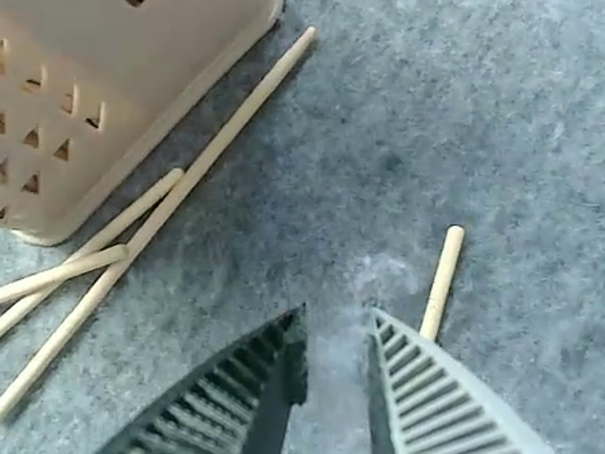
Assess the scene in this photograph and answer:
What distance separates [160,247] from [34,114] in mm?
67

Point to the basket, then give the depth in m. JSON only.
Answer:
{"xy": [52, 56], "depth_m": 0.176}

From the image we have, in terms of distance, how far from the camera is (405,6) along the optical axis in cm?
22.3

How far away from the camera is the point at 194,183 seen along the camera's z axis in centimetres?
22.9

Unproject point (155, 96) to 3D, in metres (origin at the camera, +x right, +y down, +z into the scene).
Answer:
(-0.053, -0.047, 0.222)

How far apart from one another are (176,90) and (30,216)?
0.229 feet

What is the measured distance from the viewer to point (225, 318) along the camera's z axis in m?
0.22

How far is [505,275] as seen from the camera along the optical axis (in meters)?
0.20

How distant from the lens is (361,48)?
0.737ft

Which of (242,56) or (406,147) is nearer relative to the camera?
(406,147)

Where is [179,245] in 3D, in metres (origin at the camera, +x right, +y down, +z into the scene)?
(-0.046, 0.007, 0.229)

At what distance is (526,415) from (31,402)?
0.18 m

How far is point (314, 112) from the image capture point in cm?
22.4

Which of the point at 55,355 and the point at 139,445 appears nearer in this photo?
the point at 139,445

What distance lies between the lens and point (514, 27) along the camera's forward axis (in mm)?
211

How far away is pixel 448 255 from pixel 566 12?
95mm

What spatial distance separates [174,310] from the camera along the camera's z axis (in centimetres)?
22.5

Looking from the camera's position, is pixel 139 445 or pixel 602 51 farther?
pixel 602 51
